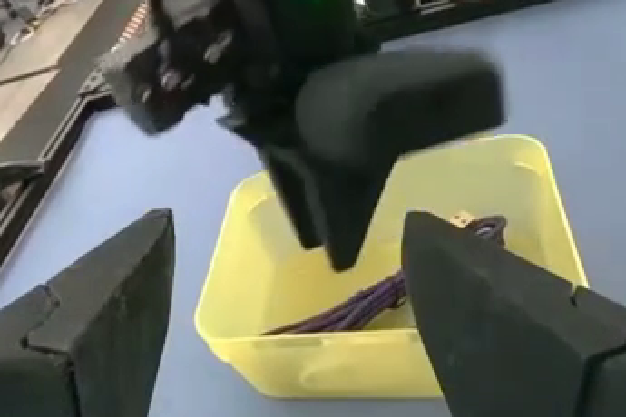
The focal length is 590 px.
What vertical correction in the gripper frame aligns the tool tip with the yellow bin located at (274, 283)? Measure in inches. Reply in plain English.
The up/down move of the end effector in its own frame that lines it up with the yellow bin located at (274, 283) is 7.1 inches down.
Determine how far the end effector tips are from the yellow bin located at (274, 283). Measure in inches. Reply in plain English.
The Euclidean distance from the gripper fingertips to the yellow bin is 12.0 inches.
